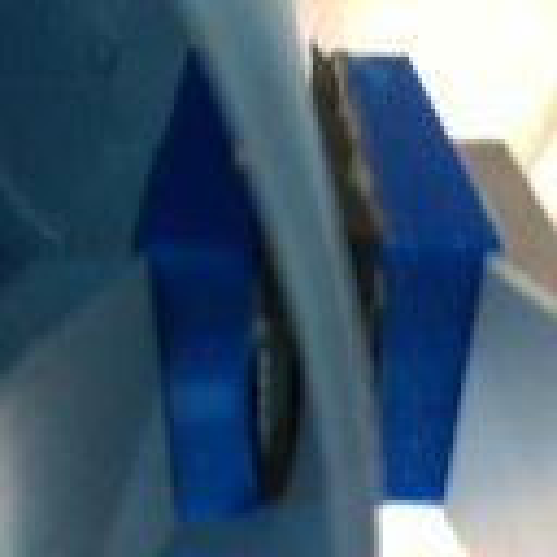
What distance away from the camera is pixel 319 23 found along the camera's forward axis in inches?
13.46

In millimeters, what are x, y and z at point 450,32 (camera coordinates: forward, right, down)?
(367, 116, -124)

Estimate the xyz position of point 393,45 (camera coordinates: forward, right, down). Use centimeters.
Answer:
(35.8, 7.6, -11.5)

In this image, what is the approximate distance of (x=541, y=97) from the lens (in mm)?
398

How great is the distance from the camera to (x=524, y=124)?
1.306 ft

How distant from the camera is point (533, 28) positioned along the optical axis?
38.4 cm

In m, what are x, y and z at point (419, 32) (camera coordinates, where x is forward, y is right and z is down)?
(0.361, 0.094, -0.122)

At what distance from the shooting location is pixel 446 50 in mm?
369

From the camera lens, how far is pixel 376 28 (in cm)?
35.2

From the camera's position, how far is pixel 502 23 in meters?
0.38

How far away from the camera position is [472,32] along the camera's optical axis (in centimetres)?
37.1

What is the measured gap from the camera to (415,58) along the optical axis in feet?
1.20
